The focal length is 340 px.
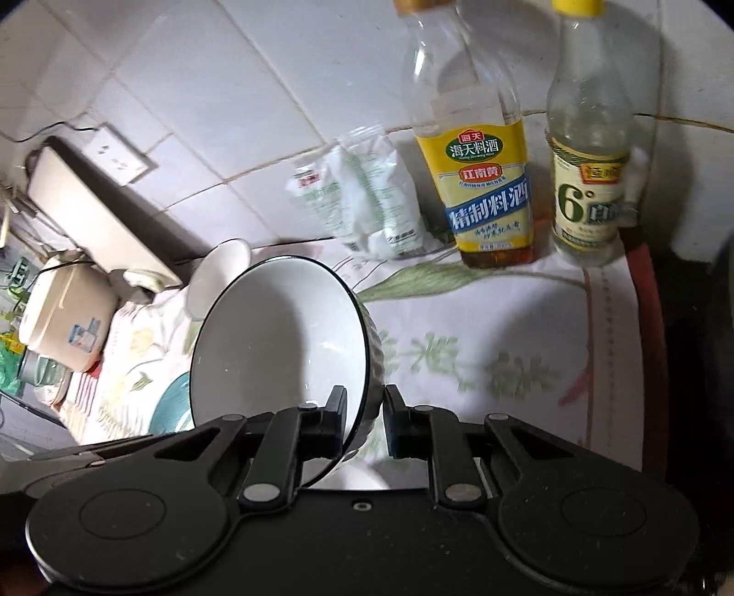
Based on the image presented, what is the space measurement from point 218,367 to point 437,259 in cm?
24.6

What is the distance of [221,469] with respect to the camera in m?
0.066

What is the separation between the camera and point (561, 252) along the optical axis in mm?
281

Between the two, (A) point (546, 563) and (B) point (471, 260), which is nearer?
(A) point (546, 563)

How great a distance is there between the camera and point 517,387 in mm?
261

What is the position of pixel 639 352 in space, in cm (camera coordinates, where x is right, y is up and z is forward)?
(23.5, -3.2, 22.0)

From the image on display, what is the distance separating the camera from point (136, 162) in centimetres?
33.9

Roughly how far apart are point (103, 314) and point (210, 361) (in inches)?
26.91

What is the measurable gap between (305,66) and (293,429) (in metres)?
0.275

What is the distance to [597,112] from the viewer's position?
0.492ft

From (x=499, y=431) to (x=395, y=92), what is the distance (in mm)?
262

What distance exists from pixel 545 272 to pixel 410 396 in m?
0.172

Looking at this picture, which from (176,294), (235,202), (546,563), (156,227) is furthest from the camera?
(176,294)

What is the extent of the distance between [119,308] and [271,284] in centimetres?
73.0

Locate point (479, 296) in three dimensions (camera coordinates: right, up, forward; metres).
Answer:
(0.108, 0.017, 0.309)

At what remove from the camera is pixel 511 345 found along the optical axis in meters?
0.278

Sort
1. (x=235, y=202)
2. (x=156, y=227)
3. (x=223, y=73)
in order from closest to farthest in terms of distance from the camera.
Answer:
1. (x=223, y=73)
2. (x=235, y=202)
3. (x=156, y=227)

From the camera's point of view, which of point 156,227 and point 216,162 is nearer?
point 216,162

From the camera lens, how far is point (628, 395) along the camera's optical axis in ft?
0.696

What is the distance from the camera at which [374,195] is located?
30.5 cm

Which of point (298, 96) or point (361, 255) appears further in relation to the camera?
point (361, 255)

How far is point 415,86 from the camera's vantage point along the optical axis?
185mm

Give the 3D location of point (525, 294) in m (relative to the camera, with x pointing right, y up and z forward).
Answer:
(0.148, 0.019, 0.290)
